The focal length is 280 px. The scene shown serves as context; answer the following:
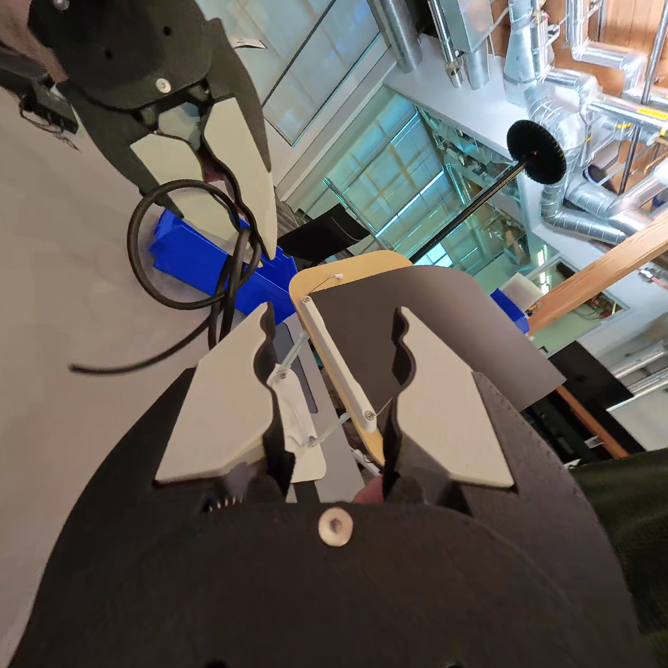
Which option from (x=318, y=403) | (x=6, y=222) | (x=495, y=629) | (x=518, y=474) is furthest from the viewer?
(x=318, y=403)

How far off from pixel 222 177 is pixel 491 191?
6.231 ft

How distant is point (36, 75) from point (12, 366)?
2.654 ft

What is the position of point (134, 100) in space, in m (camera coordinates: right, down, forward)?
(-0.101, -0.119, 0.142)

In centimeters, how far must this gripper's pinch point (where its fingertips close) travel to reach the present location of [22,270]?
40.1

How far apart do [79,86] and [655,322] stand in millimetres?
4733

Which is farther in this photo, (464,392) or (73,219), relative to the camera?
(73,219)

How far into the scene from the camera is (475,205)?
1.678 m

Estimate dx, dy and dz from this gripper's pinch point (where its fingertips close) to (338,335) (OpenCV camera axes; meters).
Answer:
(0.005, 0.017, 0.250)

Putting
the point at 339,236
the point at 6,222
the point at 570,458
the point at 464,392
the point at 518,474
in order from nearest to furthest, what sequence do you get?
the point at 518,474
the point at 464,392
the point at 6,222
the point at 339,236
the point at 570,458

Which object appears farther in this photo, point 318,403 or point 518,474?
point 318,403

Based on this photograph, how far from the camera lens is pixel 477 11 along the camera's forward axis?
263.7cm

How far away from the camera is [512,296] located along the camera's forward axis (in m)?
1.477

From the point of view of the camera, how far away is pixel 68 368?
0.294 m

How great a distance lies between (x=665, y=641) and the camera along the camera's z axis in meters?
0.242

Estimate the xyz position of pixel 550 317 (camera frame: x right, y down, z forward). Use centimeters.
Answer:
(174.9, -13.3, 226.3)

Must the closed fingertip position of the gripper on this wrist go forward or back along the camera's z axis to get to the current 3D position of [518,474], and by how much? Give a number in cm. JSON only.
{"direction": "back", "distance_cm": 9.0}

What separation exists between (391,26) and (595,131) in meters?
2.875

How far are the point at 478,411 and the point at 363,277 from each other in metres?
0.421

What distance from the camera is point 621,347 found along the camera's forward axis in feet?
10.865

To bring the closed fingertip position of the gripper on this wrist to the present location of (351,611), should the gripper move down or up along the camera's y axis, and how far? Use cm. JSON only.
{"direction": "down", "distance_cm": 5.5}

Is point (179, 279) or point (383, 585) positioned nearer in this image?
point (383, 585)

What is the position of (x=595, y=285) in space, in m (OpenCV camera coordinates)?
(1.968, -0.366, 2.112)

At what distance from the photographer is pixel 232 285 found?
0.161 meters

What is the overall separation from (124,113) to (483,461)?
0.218 meters

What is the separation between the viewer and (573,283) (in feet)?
7.229

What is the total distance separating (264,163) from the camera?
6.94 inches
